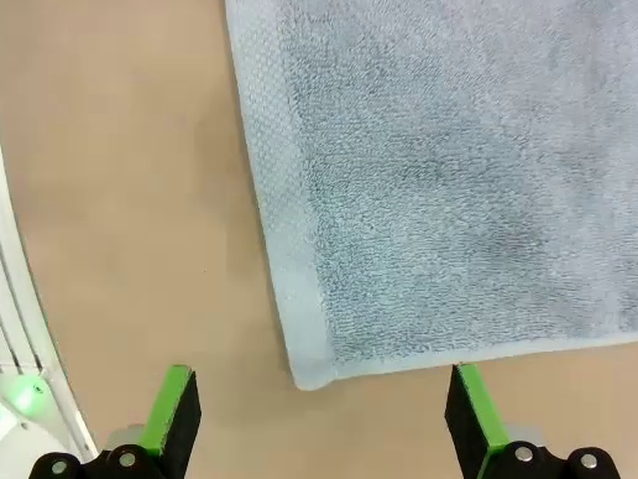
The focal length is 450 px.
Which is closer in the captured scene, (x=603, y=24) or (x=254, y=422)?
(x=603, y=24)

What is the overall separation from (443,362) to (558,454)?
108mm

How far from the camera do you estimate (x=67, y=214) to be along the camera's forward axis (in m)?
0.164

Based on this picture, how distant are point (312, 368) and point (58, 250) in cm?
12.0

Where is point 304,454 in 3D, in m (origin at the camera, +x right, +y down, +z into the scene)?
(-0.007, 0.106, 0.205)

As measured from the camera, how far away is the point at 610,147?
0.154 m

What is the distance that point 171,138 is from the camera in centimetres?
15.5

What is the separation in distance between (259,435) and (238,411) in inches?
0.68

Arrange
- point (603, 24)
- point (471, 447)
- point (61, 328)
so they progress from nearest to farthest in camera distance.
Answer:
point (471, 447) < point (603, 24) < point (61, 328)

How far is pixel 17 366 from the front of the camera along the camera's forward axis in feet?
1.163

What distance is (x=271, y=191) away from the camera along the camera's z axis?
0.532 feet

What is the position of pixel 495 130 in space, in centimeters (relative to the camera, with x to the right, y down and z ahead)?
(6.5, -4.0, 15.4)

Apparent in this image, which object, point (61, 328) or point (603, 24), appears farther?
point (61, 328)

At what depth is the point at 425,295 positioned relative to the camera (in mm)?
175

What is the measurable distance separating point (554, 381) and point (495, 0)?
17.1 centimetres

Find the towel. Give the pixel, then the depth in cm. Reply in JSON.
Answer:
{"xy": [466, 141], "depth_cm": 15.6}

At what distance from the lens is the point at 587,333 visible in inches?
7.16

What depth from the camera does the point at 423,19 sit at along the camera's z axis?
142 millimetres
